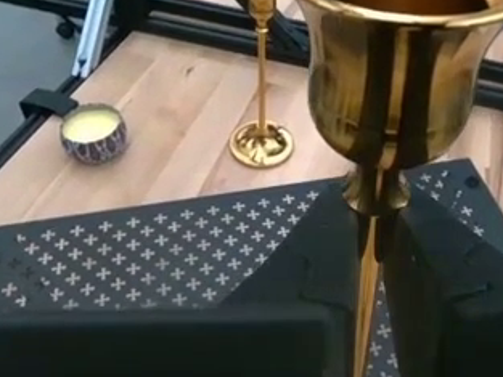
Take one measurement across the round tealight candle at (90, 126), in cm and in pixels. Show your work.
Actual span: about 5.4 cm
Edges: (63, 128), (119, 124)
Apparent span = sqrt((119 - 63)^2 + (128 - 124)^2) = 56 px
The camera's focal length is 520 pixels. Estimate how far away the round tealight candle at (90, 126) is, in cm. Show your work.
Distance = focal length * actual span / apparent span = 520 * 5.4 / 56 = 50.1 cm
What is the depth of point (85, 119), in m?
0.524
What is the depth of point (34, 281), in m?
0.283
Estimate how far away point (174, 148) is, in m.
0.547
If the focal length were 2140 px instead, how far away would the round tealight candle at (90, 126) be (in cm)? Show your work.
Distance = focal length * actual span / apparent span = 2140 * 5.4 / 56 = 206.4 cm
